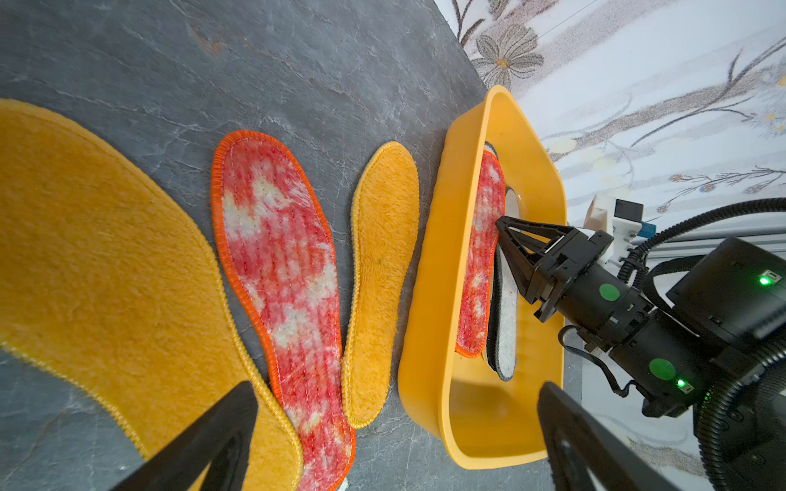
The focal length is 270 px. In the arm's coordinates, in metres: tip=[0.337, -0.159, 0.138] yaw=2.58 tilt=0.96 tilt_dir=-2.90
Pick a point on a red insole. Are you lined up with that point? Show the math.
Red insole: pixel (274, 242)
Spot straight below the gripper: (273, 348)
Gap right in the image ≈ -0.004 m
Gap up in the image ≈ 0.063 m
Image right, in the arm's axes = (cos(yaw), sin(yaw)) = (cos(2.58), sin(2.58)) = (-0.846, 0.533)
Image up, in the arm's axes = (-sin(yaw), cos(yaw)) = (-0.533, -0.846)
Move = gap right × image right + gap up × image up = -0.004 × (-0.846, 0.533) + 0.063 × (-0.533, -0.846) = (-0.030, -0.055) m
New position = tip + move = (0.337, -0.159) + (-0.030, -0.055) = (0.307, -0.214) m
Length of the move = √((-0.030)² + (-0.055)²) = 0.063 m
Lined up (within 0.02 m)? 0.063 ≥ 0.02, so no
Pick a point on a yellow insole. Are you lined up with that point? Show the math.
Yellow insole: pixel (116, 316)
Spot straight below the gripper: (273, 348)
Gap right in the image ≈ -0.073 m
Gap up in the image ≈ 0.022 m
Image right, in the arm's axes = (cos(yaw), sin(yaw)) = (cos(2.58), sin(2.58)) = (-0.846, 0.533)
Image up, in the arm's axes = (-sin(yaw), cos(yaw)) = (-0.533, -0.846)
Move = gap right × image right + gap up × image up = -0.073 × (-0.846, 0.533) + 0.022 × (-0.533, -0.846) = (0.050, -0.058) m
New position = tip + move = (0.337, -0.159) + (0.050, -0.058) = (0.387, -0.217) m
Length of the move = √(0.050² + (-0.058)²) = 0.077 m
Lined up (within 0.02 m)? 0.077 ≥ 0.02, so no
